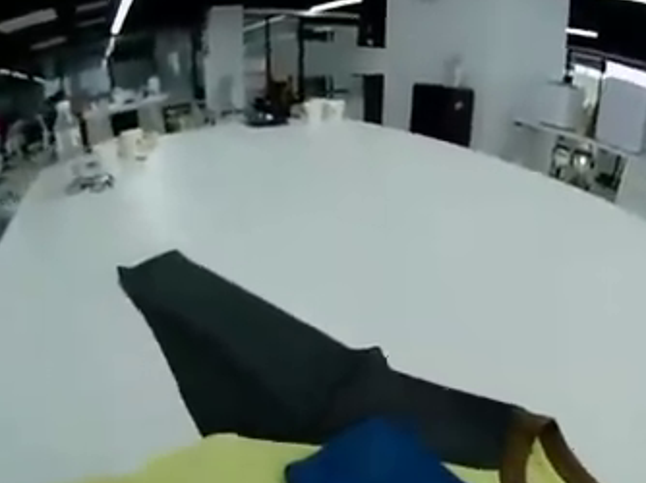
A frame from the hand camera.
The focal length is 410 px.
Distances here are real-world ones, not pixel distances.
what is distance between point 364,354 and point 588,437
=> They're about 0.189 m apart.
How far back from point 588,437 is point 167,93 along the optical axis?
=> It's 5.198 m farther away.
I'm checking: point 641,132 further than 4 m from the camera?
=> No
